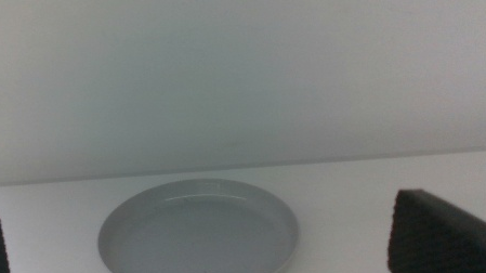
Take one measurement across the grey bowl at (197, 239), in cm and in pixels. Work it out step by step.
True size ≈ 18.1 cm
Edge pixels: (99, 249), (296, 240)
Size in the image = √((296 - 99)² + (249 - 240)²) = 197 px
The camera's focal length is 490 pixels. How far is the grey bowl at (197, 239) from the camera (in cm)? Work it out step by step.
Distance from the camera = focal length × true size / size in the image = 490 × 18.1 / 197 = 45.0 cm
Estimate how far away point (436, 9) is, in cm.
58.7
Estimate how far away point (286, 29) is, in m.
0.585
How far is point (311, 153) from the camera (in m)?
0.659
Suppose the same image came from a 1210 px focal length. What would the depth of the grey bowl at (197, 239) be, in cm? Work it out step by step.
Distance from the camera = focal length × true size / size in the image = 1210 × 18.1 / 197 = 111.2 cm
